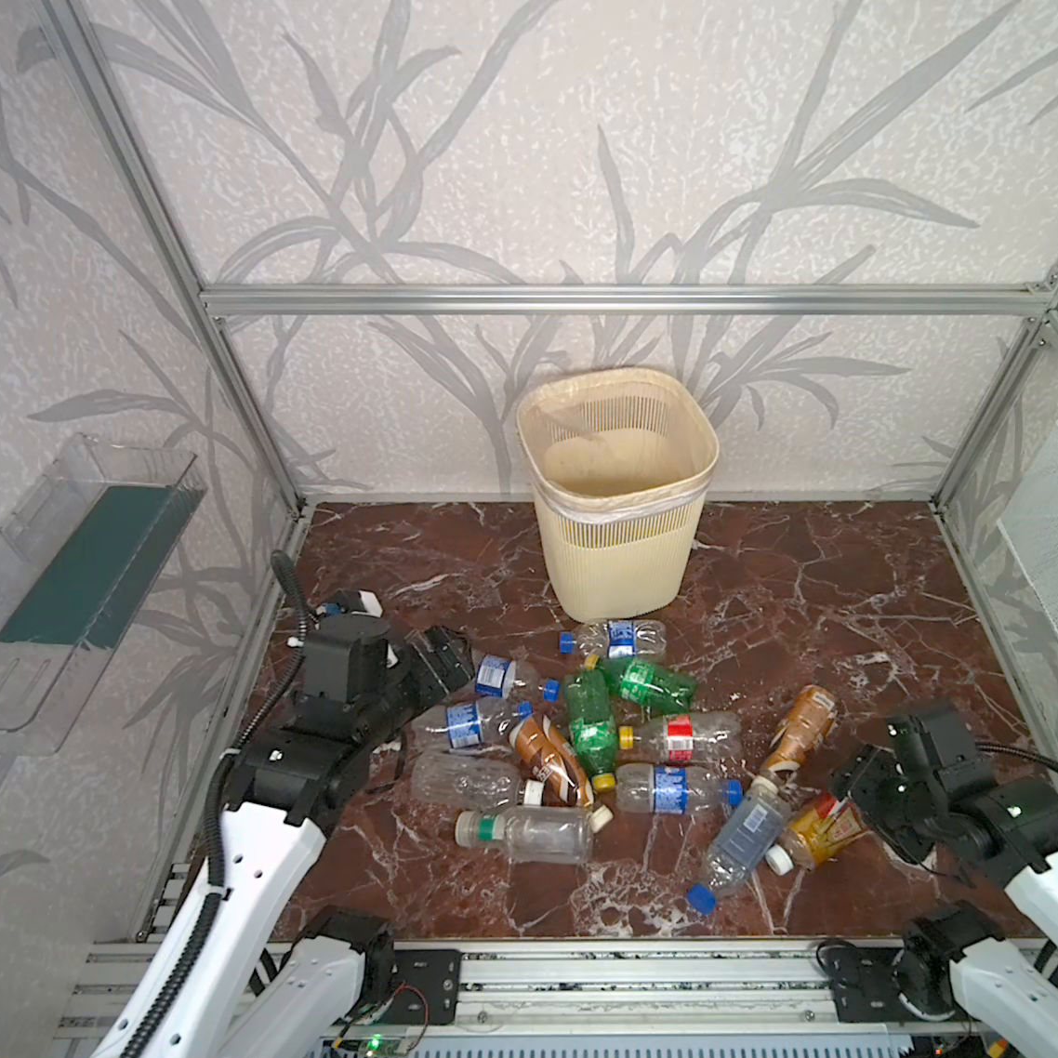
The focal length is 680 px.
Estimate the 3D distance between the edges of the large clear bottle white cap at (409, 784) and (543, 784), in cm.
16.6
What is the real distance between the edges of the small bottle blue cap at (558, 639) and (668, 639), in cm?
16.4
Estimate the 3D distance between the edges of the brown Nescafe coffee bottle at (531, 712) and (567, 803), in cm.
12.2
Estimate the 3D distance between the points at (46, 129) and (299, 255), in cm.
28.1
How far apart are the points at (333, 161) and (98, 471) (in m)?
0.470
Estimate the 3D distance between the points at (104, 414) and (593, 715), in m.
0.704
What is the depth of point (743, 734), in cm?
95.3
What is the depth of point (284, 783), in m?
0.499
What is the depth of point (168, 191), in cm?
86.8
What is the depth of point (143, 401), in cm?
89.0
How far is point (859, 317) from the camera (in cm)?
102.6
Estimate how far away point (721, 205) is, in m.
0.902
